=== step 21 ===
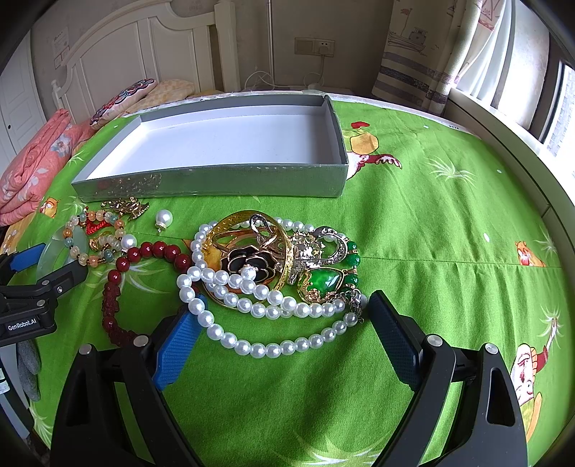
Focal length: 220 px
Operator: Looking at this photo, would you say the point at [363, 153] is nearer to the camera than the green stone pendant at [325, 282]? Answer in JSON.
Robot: {"answer": false}
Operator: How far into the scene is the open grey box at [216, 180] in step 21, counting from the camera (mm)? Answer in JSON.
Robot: {"answer_mm": 159}
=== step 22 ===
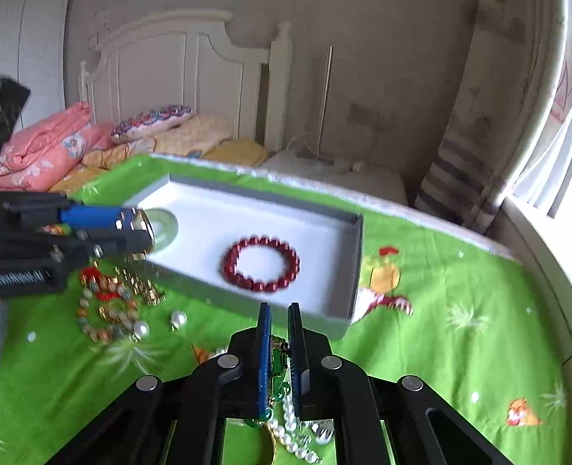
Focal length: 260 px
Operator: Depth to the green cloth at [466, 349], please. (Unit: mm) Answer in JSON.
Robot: {"answer_mm": 194}
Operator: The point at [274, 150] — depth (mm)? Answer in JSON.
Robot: {"answer_mm": 1097}
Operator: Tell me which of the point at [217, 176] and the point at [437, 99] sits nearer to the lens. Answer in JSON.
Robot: {"answer": "point at [217, 176]"}
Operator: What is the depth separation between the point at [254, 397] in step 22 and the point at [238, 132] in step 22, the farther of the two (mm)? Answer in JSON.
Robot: {"answer_mm": 1055}
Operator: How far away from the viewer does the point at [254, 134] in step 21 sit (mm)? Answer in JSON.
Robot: {"answer_mm": 231}
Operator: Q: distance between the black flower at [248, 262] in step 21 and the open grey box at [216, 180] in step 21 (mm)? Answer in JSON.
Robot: {"answer_mm": 81}
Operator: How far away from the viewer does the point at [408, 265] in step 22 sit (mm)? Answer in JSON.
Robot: {"answer_mm": 294}
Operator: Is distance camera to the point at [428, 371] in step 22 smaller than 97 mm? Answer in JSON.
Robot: {"answer": false}
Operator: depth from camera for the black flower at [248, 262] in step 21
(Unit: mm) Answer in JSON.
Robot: {"answer_mm": 112}
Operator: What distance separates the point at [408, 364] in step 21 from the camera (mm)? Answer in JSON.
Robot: {"answer_mm": 63}
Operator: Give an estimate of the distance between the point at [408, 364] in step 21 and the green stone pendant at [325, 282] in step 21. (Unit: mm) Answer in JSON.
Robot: {"answer_mm": 65}
